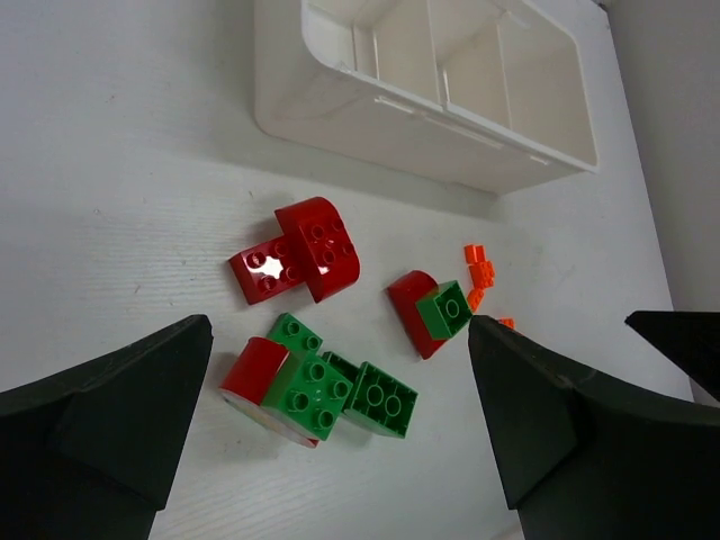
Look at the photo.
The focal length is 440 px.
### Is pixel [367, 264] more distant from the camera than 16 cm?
Yes

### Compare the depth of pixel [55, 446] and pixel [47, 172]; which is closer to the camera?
Pixel [55, 446], it seems.

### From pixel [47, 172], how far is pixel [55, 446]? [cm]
It's about 19.7 cm.

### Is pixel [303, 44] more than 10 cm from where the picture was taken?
Yes

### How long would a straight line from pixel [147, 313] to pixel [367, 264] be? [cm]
~15.5 cm

